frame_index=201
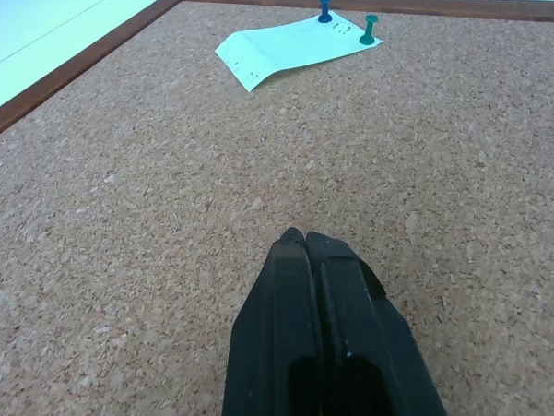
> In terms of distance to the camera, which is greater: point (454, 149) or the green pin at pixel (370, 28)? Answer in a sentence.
Ranking point (454, 149) and the green pin at pixel (370, 28) by depth, the farther comes out as the green pin at pixel (370, 28).
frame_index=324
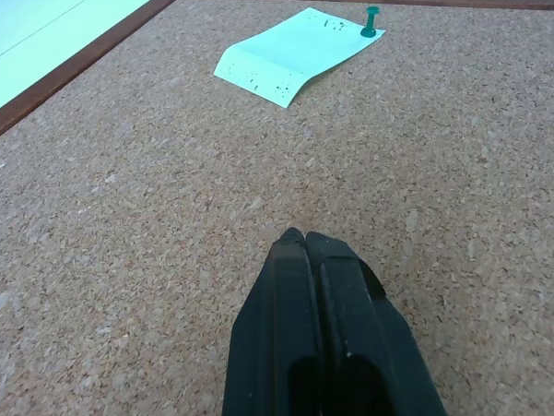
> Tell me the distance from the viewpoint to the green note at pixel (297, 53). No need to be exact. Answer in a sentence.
By my estimate, the green note at pixel (297, 53) is 180 mm from the camera.
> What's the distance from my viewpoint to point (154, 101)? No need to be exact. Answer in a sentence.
In this image, the depth of point (154, 101) is roughly 172 mm.
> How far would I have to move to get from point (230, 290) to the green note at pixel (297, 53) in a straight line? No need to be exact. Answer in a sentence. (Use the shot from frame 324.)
The vector from point (230, 290) to the green note at pixel (297, 53) has a length of 128 mm.
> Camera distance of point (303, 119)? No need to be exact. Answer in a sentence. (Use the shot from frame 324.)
Along the camera's viewing axis, point (303, 119) is 148 mm out.
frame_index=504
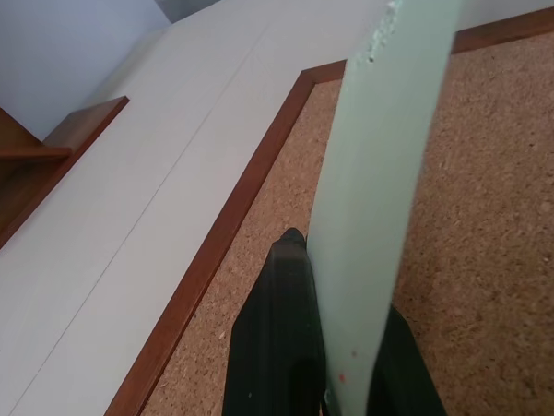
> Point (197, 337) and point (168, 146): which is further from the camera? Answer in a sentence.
Between point (197, 337) and point (168, 146), the greater distance from the camera belongs to point (168, 146).
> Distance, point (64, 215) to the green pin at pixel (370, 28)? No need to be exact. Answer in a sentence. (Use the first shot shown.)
A straight line from point (64, 215) to the green pin at pixel (370, 28) would be 165 mm long.
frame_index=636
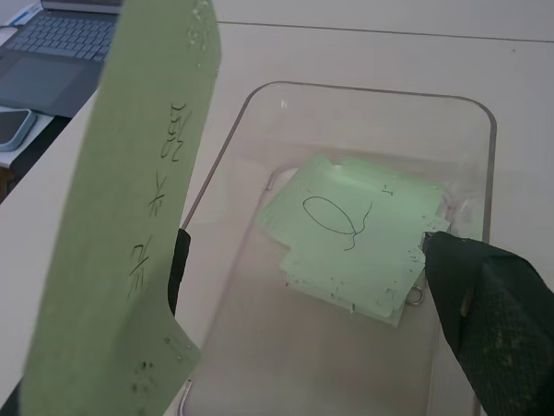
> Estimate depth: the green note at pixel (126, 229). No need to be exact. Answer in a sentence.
The green note at pixel (126, 229) sits 68 mm from the camera.
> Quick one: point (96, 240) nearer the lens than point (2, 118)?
yes
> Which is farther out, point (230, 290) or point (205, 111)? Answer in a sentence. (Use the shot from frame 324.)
Of point (230, 290) and point (205, 111), the more distant from the viewpoint is point (205, 111).
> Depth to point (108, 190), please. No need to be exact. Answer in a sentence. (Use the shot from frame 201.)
Point (108, 190) lies at roughly 138 mm from the camera.
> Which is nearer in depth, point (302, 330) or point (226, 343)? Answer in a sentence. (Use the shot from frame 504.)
From the camera's viewpoint, the closer of point (302, 330) and point (226, 343) is point (302, 330).
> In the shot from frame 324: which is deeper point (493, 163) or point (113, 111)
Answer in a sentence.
When point (493, 163) and point (113, 111) are compared by camera distance, the farther is point (113, 111).
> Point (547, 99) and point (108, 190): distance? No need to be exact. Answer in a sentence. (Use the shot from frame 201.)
The segment joining point (547, 99) and point (108, 190) has a length of 173 mm.
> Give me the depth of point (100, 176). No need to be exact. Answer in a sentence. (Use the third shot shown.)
Seen from the camera, point (100, 176) lies at a depth of 365 mm.
